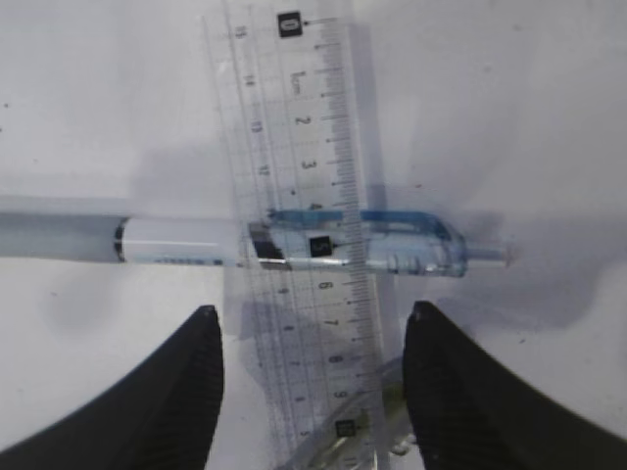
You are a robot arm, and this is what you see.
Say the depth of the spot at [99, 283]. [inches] About 5.2in.
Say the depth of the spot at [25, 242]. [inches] About 4.7in.
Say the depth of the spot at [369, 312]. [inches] About 5.1in.
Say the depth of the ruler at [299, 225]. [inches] About 4.7in.
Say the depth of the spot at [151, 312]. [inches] About 5.2in.
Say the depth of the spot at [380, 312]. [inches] About 5.2in.
